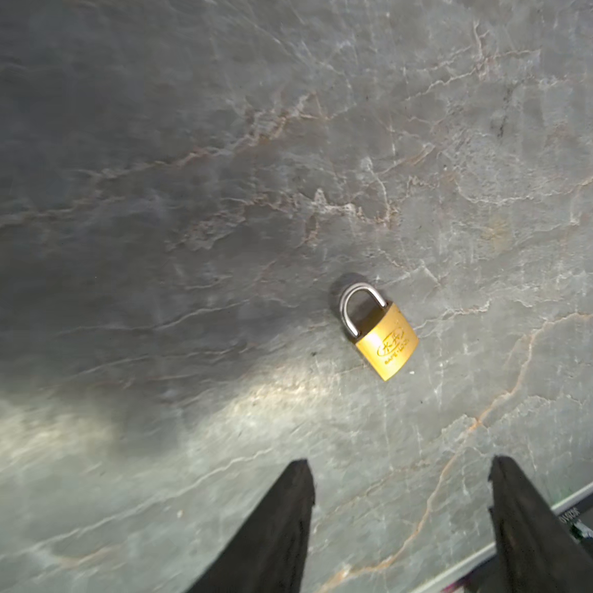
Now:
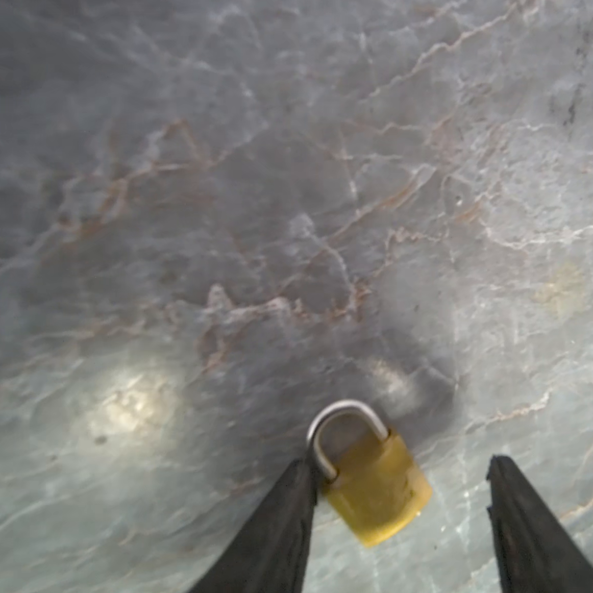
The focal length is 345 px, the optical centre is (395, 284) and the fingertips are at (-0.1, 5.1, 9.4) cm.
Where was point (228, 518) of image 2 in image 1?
[304, 348]
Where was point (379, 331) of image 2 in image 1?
[400, 237]
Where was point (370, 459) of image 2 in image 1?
[377, 320]
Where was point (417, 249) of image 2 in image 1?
[422, 191]
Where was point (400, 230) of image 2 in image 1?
[415, 178]
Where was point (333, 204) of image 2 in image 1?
[383, 155]
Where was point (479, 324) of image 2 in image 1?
[452, 245]
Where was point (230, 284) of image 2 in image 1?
[327, 190]
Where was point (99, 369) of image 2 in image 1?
[252, 226]
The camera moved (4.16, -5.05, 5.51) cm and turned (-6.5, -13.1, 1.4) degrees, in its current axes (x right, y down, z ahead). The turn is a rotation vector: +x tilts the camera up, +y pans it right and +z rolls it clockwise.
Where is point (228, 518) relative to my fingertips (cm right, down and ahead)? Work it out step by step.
Match in image 1: (304, 348)
Lens distortion: small
Corrected for the turn = (304, 348) rotated by (6.5, 13.1, -1.4) degrees = (387, 308)
Shift in y = 308 - 518 = -210 px
Pixels from centre = 308 - 284 = 24 px
Depth = (focal length · move down - pixels from centre · move ahead) / shift = (345 · (-5.05) - 24 · 5.51) / (-210) = (-1742.25 - 132.24) / (-210) = -1874.49 / (-210) = 8.9 cm
Right of the camera ≈ -4.3 cm
Down from the camera ≈ 5.7 cm
Offset = (right, down, depth) - fingertips = (-4.3, 5.7, 8.9) - (-0.1, 5.1, 9.4) = (-4.2, 0.6, -0.5) cm
If I closed now, would that point be between the fingertips? maybe
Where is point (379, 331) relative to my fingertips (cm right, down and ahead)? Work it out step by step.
Match in image 1: (400, 237)
Lens distortion: small
Corrected for the turn = (400, 237) rotated by (6.5, 13.1, -1.4) degrees = (480, 193)
Shift in y = 193 - 331 = -138 px
Pixels from centre = 193 - 284 = -91 px
Depth = (focal length · move down - pixels from centre · move ahead) / shift = (345 · (-5.05) - (-91) · 5.51) / (-138) = (-1742.25 - (-501.41)) / (-138) = -1240.84 / (-138) = 9.0 cm
Right of the camera = (x - centre x) · depth / focal length = (379 - 395) · 9.0 / 345 = -0.4 cm
Down from the camera = (y - centre y) · depth / focal length = (331 - 284) · 9.0 / 345 = 1.2 cm
Offset = (right, down, depth) - fingertips = (-0.4, 1.2, 9.0) - (-0.1, 5.1, 9.4) = (-0.3, -3.9, -0.4) cm
If I closed now, would that point be between the fingertips? no
